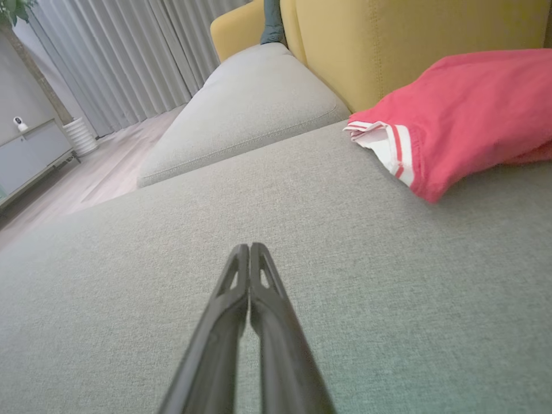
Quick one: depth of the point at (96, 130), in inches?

Approximately 150.4in.

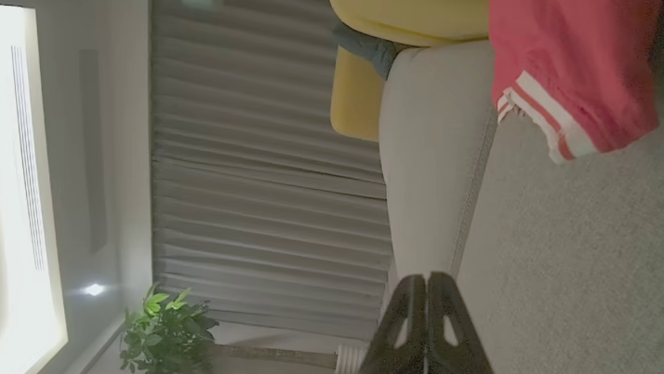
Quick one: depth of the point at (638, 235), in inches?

Approximately 6.5in.

